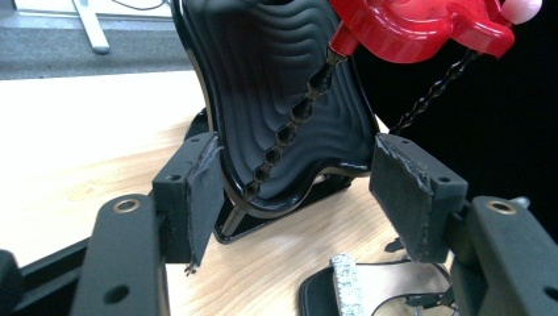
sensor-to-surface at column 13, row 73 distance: 1091 mm
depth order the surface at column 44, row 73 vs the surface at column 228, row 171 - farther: the surface at column 44, row 73
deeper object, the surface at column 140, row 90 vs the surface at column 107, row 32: the surface at column 107, row 32
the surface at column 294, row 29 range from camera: 397 mm
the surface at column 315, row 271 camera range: 401 mm
